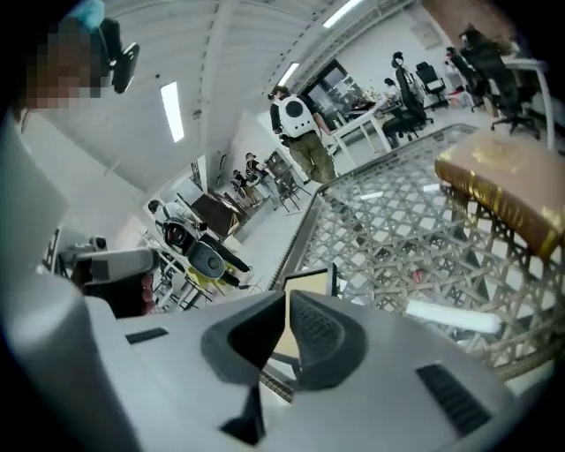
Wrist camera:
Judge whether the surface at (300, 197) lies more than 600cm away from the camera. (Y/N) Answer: N.
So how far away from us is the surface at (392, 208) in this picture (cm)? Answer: Close to 22.3cm.
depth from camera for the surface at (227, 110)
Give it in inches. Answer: It's about 98.9in away.
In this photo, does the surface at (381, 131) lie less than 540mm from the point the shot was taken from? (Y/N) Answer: N.
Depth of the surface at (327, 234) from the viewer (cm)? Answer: The camera is 30.8cm from the surface at (327, 234).
